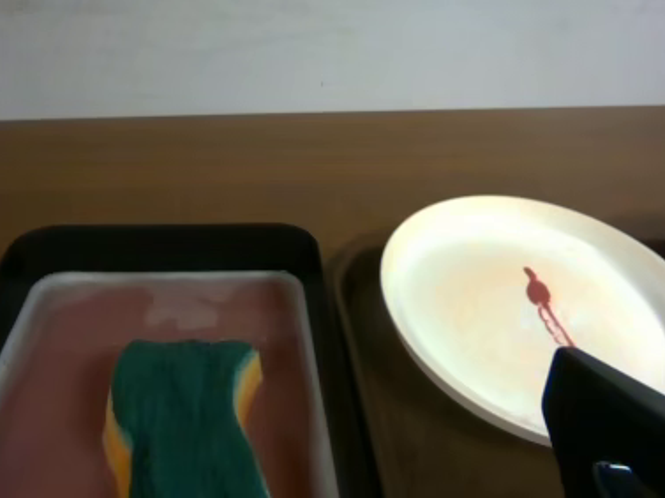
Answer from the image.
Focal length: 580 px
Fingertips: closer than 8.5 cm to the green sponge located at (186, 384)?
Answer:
No.
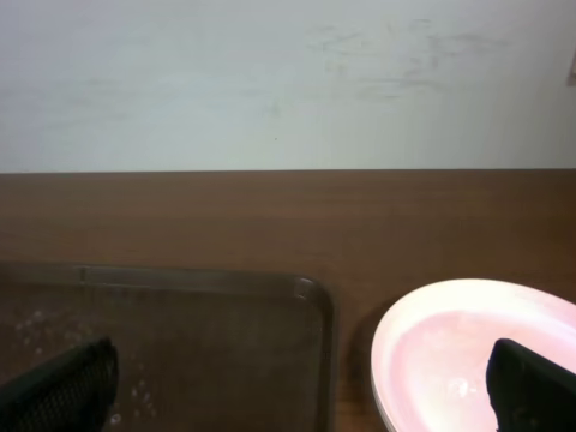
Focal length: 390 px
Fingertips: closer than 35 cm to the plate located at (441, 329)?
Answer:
Yes.
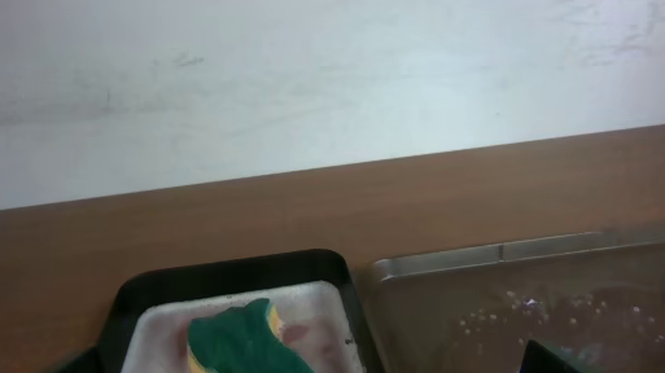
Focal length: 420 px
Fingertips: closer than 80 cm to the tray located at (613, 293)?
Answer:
Yes.
